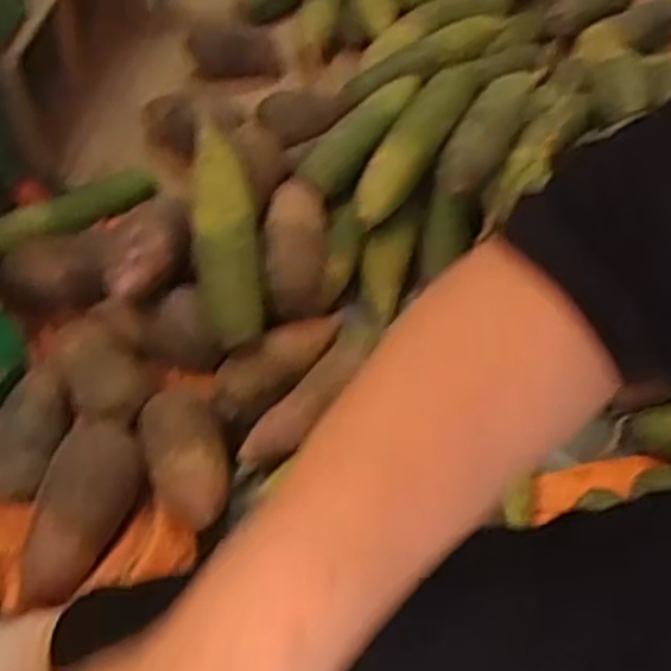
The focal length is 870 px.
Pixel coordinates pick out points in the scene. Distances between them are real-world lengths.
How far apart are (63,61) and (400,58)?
0.41 metres

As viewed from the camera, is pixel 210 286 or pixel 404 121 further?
pixel 404 121

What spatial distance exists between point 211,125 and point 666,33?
0.66m

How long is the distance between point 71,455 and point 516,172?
0.55 metres

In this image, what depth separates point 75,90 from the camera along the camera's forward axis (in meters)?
1.13

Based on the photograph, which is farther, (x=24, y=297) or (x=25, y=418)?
(x=24, y=297)

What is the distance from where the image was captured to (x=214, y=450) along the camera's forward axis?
765mm

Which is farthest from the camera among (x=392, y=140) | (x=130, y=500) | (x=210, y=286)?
(x=392, y=140)

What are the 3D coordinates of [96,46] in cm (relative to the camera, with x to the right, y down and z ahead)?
(-31.0, -36.9, 115.4)

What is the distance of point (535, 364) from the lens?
0.28 m

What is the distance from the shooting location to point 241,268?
0.82 metres

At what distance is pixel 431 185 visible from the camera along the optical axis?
0.90 meters

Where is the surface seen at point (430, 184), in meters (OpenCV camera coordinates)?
(0.095, -0.150, 0.900)

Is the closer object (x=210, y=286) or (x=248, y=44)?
(x=210, y=286)

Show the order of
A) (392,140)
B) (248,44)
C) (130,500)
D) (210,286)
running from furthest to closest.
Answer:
(248,44), (392,140), (210,286), (130,500)

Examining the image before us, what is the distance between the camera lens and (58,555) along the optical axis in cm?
72.3

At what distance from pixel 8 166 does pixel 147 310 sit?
0.975ft

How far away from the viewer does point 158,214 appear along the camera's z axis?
870 mm

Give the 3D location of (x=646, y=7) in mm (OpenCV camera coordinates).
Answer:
(419, -438, 1231)

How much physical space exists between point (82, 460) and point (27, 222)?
0.34 m

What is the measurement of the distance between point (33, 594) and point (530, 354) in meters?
0.59

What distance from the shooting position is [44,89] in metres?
1.08

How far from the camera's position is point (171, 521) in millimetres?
752
